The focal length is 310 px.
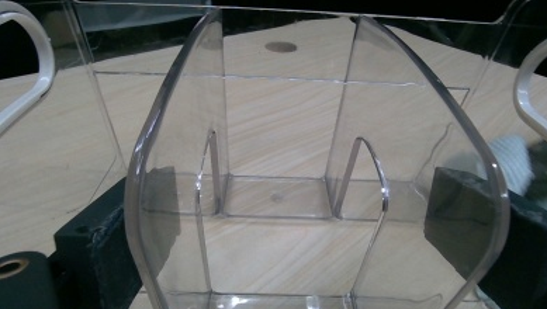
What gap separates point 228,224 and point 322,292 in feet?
0.25

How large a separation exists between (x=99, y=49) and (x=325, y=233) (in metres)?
0.18

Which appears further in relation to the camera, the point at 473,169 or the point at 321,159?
the point at 321,159

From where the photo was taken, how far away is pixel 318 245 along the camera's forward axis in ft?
0.65

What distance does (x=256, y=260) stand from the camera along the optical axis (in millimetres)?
189

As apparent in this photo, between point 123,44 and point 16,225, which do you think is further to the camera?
point 16,225

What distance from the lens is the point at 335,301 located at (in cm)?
16.8

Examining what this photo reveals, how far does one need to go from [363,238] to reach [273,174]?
0.09 m

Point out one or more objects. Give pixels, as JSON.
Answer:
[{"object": "clear dividers", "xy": [286, 195]}]

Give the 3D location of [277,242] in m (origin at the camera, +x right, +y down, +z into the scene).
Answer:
(0.003, 0.058, 0.199)

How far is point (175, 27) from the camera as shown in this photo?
16.1 centimetres

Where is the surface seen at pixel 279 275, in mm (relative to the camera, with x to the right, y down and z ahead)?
(3, 73, 181)

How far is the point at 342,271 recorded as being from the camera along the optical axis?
18.4cm

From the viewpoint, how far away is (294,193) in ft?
0.77

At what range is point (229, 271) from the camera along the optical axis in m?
0.18

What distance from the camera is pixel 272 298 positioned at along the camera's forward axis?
17.0 centimetres

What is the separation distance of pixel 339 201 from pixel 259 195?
0.194 feet

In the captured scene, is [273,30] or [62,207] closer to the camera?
[273,30]
